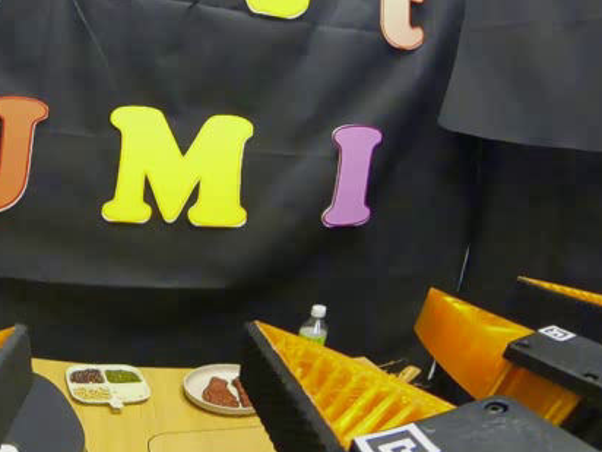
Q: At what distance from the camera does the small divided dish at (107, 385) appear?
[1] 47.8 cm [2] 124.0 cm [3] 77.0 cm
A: [3] 77.0 cm
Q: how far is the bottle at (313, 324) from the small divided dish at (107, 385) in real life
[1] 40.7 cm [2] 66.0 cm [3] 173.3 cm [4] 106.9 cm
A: [1] 40.7 cm
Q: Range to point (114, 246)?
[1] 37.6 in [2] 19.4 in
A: [1] 37.6 in
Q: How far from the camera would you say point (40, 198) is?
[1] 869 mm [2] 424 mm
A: [1] 869 mm
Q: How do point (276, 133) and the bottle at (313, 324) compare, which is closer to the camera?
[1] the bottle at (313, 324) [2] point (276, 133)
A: [1] the bottle at (313, 324)
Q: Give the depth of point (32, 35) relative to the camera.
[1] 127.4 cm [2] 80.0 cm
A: [2] 80.0 cm
